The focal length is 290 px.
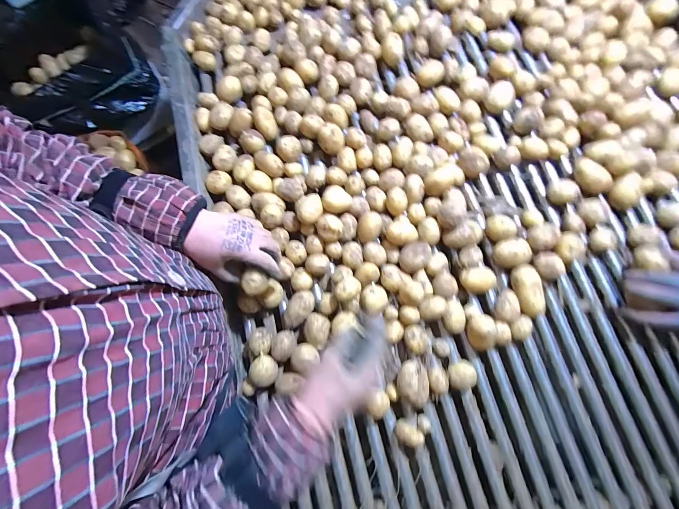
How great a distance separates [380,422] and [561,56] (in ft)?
2.402

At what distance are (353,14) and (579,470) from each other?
0.909 meters

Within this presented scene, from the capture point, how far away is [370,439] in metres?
0.439

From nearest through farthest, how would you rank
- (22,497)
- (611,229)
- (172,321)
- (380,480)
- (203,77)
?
(22,497)
(172,321)
(380,480)
(611,229)
(203,77)

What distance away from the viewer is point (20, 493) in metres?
0.126

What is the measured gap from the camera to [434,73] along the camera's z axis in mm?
554

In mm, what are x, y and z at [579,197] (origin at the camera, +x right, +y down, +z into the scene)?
(410, -98, 503)

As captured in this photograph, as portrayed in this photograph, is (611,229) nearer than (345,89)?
Yes

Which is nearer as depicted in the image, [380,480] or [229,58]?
[380,480]

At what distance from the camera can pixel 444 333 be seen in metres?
0.472

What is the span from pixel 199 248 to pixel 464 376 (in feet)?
1.347

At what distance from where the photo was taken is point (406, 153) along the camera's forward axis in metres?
0.512

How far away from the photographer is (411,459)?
43.4 cm

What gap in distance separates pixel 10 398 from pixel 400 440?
430mm

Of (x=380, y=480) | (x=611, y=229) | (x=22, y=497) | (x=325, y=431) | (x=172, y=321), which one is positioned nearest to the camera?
(x=22, y=497)

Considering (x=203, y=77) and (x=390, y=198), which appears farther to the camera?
(x=203, y=77)

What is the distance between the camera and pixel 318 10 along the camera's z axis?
62.1cm

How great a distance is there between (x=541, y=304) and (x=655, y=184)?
290mm

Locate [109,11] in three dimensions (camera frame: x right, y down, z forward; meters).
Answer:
(-1.156, -1.224, 1.476)

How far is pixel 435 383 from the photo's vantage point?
1.429 feet

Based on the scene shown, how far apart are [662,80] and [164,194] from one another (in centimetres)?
86.4

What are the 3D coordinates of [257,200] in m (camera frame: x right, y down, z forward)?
(-0.140, -0.092, 0.501)

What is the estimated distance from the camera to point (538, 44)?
58.2cm
